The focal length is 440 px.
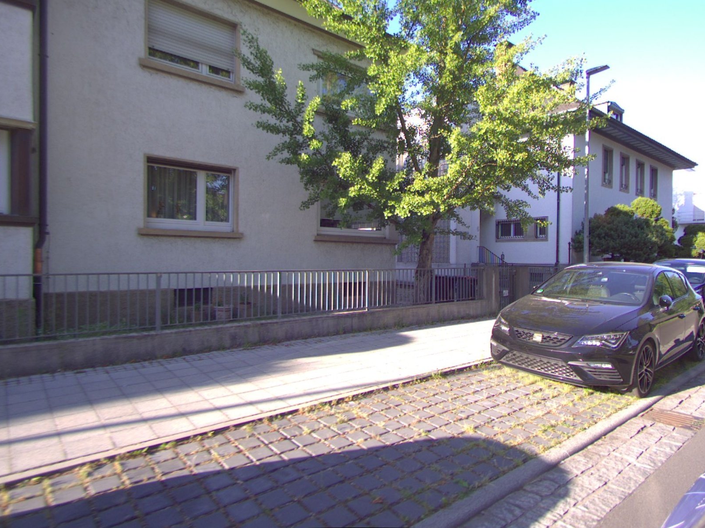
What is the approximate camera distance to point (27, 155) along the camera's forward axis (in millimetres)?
7245

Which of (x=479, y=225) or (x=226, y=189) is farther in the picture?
(x=479, y=225)

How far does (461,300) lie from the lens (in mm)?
9890

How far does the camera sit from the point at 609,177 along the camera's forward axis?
22.6 meters

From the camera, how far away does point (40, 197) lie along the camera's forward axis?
7323mm

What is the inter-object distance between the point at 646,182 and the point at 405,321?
79.2ft

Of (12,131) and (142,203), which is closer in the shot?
(12,131)

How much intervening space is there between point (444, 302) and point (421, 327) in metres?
1.33

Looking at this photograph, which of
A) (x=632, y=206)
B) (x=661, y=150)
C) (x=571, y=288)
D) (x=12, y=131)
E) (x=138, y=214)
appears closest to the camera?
(x=571, y=288)

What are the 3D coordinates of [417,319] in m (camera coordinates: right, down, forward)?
(1.32, 1.09, 8.89)

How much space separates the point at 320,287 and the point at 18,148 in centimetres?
641

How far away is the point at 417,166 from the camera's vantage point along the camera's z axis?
32.5 feet

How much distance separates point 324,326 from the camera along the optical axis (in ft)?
24.6

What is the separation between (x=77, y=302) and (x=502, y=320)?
7093 millimetres

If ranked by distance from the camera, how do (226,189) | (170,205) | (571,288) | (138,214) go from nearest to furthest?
(571,288)
(138,214)
(170,205)
(226,189)

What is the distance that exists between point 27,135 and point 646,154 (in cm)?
2931

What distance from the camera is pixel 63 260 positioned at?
763cm

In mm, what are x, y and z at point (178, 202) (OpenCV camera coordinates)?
(-3591, -1221, 9100)

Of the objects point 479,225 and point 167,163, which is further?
point 479,225

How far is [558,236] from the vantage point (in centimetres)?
2034

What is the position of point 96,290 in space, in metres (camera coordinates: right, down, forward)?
(-4.58, 0.45, 7.95)

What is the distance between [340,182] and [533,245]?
15064 millimetres

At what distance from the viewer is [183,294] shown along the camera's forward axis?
9024mm
